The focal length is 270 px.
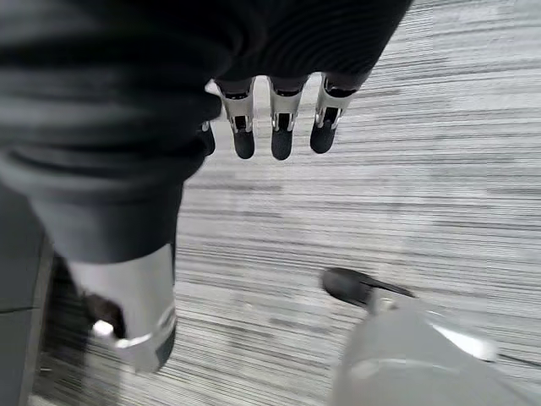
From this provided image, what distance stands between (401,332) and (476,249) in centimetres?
38.1

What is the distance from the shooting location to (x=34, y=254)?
518 mm

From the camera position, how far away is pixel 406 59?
592 mm

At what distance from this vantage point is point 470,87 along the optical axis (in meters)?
0.54

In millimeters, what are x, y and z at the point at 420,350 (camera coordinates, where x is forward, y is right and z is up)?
(224, 137, -114)

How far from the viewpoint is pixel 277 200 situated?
646 millimetres

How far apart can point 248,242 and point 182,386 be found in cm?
38.7

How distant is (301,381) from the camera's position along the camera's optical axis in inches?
22.49

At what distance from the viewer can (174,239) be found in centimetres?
7.6

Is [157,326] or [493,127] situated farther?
[493,127]

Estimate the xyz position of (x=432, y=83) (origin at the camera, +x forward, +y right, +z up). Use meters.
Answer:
(0.566, 0.371, 0.275)

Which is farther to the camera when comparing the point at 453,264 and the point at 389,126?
the point at 389,126

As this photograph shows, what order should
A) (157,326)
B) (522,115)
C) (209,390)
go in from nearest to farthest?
(157,326), (522,115), (209,390)

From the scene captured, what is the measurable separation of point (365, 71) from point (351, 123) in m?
0.56

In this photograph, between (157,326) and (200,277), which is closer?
(157,326)

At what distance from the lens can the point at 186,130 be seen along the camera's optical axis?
6.5cm

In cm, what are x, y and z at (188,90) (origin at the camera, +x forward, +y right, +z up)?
(6.0, -1.5, 2.8)

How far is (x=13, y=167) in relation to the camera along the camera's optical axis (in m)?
0.05

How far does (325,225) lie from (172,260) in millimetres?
554

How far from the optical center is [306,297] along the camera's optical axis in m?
0.59

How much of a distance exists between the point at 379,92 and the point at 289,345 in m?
0.59

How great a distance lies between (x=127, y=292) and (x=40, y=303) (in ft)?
2.07

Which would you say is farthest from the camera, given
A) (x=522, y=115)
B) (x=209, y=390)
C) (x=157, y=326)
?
(x=209, y=390)
